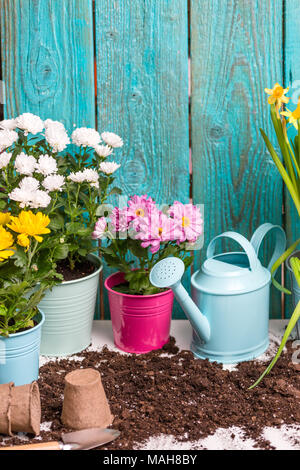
Input: Can u tell how long the teal metal pot seen at (70, 314) is
Give it in m. Leave out the unit.
Output: 0.18
Input: For this image, determine the depth of the blue watering can. Give it in m. Leave out the unit.
Output: 1.50
Input: Jaw opening for the pink metal pot seen at (139, 318)? Give it in m. Leave out the unit.
Output: 0.12
Input: Grasp planning: width of the blue watering can? Give it in m. Leave out the unit.
Output: 0.21
